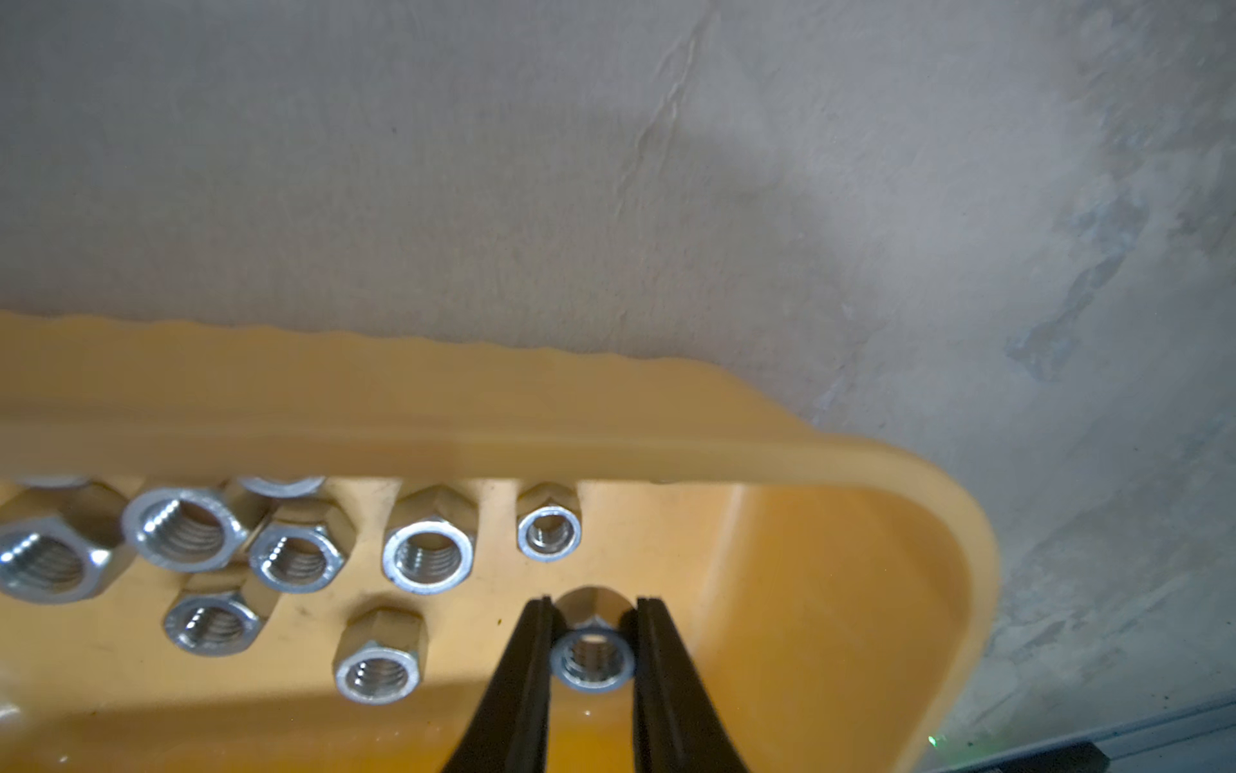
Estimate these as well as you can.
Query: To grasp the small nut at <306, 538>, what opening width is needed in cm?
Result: 2.0 centimeters.
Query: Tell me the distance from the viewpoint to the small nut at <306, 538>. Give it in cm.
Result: 10.9 centimeters.
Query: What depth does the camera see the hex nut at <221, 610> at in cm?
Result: 11.9 centimeters.
